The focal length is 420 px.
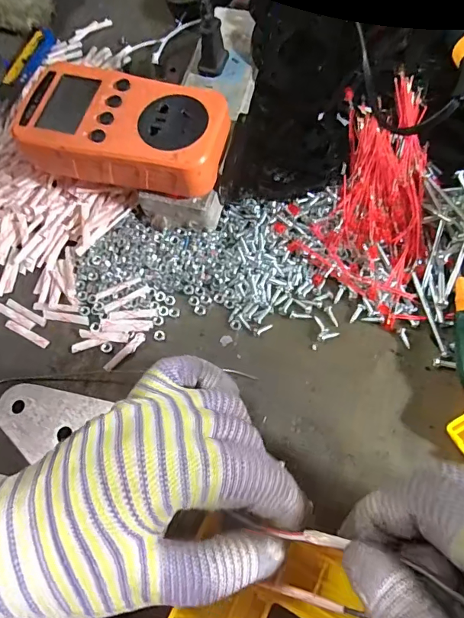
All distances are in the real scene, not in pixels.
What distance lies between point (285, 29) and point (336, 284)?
0.188 m

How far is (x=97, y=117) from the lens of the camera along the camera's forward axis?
0.256 m

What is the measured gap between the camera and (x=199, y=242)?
0.289m

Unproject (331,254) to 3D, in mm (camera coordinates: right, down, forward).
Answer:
(66, -36, 281)

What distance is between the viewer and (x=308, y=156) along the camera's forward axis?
11.66 inches

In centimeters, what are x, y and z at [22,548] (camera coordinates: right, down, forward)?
(-8.1, 9.3, 16.4)

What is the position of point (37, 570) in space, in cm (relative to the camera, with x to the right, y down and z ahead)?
(-7.4, 10.0, 16.2)

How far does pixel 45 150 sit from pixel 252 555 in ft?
0.811

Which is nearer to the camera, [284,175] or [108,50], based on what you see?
[284,175]

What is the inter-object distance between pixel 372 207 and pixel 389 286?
0.052 m

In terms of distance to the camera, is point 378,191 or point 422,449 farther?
point 378,191

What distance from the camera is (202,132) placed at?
24.9cm

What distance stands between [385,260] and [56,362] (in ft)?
0.731

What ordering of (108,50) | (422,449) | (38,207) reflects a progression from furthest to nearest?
(108,50), (38,207), (422,449)

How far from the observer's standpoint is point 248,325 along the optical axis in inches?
10.85

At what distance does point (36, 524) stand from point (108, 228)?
191mm

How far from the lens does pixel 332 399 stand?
0.260 m

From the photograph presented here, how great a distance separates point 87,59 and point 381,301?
311mm

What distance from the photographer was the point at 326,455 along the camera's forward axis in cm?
24.8

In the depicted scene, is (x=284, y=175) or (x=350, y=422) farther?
(x=284, y=175)

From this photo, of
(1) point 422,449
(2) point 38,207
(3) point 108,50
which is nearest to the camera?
(1) point 422,449

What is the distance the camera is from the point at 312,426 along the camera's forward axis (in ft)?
0.836

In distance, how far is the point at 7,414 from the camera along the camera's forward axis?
0.828ft
